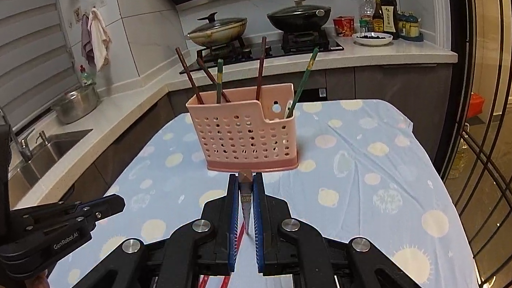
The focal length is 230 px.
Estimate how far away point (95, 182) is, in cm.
55.4
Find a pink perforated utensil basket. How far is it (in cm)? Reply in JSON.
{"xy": [240, 136], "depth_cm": 39.2}
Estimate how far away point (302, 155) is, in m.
0.436
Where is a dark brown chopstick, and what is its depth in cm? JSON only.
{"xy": [260, 71], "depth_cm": 39.6}
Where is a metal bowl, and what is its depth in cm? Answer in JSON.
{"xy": [71, 106], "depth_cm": 80.2}
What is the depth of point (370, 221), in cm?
26.9
